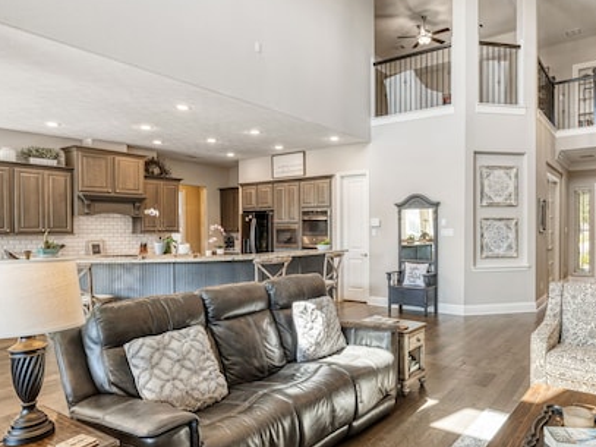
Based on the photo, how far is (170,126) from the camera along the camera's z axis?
22.1 ft

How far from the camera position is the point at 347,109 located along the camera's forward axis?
6.86m

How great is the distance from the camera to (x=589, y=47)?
28.8ft

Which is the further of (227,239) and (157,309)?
(227,239)

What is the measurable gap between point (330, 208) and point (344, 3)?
11.2 feet

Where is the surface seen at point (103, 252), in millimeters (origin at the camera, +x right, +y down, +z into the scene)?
(-3277, 503, 8059)

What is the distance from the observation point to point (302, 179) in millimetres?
8558

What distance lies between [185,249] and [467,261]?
417 centimetres

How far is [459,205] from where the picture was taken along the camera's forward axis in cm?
623

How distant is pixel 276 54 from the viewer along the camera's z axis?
5.63m

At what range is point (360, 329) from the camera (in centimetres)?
331

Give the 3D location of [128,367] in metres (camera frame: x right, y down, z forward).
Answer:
(-0.80, 0.69, 2.24)

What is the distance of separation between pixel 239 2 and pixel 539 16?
646 centimetres

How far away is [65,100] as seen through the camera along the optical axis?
5454 mm

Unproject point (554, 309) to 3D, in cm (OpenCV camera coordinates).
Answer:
(204, 69, 320)

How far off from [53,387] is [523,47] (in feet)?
23.6

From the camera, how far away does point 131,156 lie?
8.03 meters

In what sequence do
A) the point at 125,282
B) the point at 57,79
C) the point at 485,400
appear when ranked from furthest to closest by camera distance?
the point at 125,282, the point at 57,79, the point at 485,400

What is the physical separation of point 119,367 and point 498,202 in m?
5.68

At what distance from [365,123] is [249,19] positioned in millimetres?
2695

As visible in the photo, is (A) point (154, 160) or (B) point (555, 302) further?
(A) point (154, 160)

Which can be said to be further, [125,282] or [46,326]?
[125,282]

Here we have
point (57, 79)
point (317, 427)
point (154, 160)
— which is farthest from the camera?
point (154, 160)
